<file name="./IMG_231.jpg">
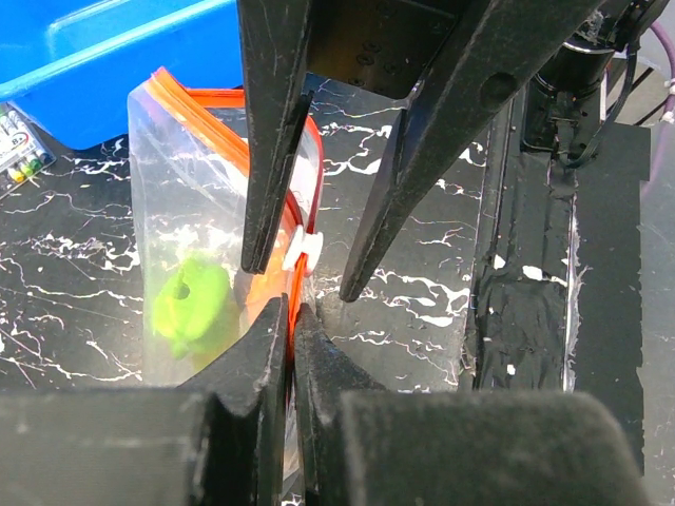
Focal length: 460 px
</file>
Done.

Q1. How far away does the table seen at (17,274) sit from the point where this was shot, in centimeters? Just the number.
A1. 43.1

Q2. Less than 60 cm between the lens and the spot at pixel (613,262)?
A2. Yes

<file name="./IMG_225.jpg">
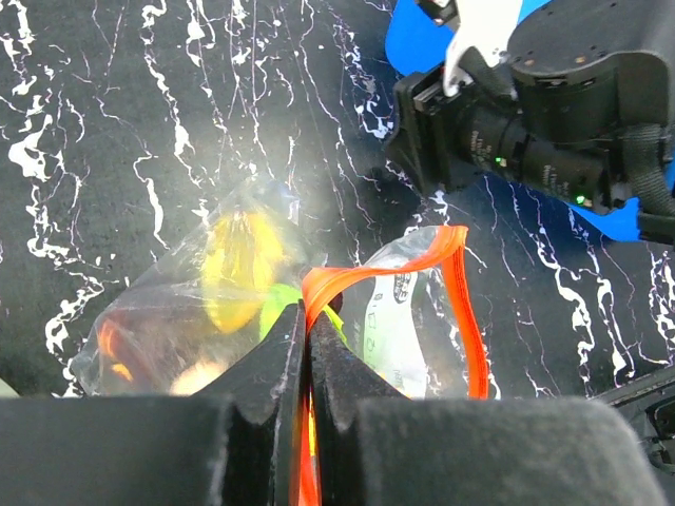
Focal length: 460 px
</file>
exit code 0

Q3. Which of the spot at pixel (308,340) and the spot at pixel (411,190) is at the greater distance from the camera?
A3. spot at pixel (411,190)

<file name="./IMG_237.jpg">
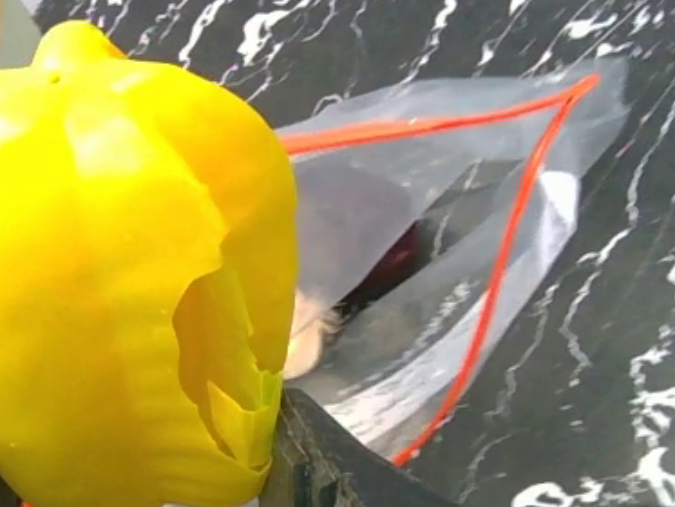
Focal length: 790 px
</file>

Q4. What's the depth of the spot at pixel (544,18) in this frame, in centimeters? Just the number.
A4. 44.1

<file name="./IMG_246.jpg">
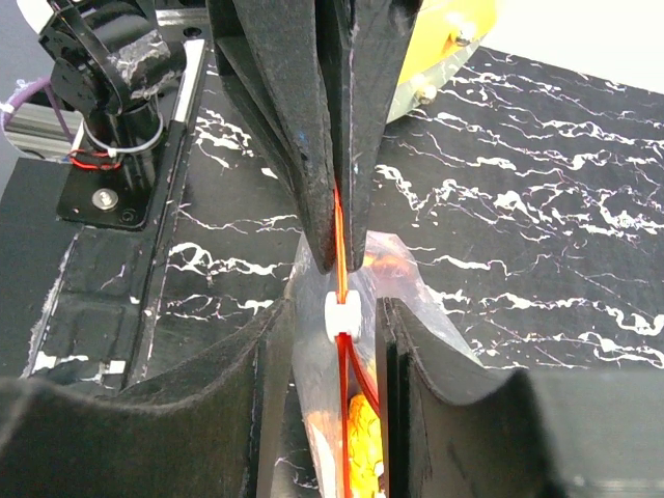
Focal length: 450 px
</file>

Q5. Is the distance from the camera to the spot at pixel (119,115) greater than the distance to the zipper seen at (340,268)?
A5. Yes

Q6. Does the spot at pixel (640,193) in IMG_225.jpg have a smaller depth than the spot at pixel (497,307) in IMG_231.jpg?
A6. Yes

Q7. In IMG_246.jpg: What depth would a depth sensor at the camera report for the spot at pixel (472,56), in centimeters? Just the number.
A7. 60.6

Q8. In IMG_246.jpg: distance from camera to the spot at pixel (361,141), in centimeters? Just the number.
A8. 12.5

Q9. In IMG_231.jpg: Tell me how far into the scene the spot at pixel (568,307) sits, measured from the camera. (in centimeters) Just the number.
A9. 39.5

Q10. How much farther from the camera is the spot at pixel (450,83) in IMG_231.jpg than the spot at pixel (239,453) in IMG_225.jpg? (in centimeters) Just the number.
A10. 7.4

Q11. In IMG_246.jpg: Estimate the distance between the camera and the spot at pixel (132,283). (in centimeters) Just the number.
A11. 37.8

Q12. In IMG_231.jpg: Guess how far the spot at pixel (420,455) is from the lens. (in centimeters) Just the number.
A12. 3.1

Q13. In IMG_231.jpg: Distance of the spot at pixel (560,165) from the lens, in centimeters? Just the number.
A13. 45.7

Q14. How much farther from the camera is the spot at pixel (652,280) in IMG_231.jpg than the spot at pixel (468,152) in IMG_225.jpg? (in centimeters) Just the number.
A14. 8.2

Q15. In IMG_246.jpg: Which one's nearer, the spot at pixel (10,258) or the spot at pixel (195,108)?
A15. spot at pixel (10,258)

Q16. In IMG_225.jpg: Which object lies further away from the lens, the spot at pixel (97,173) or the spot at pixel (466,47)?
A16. spot at pixel (97,173)

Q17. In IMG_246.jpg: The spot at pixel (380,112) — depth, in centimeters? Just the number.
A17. 12.3

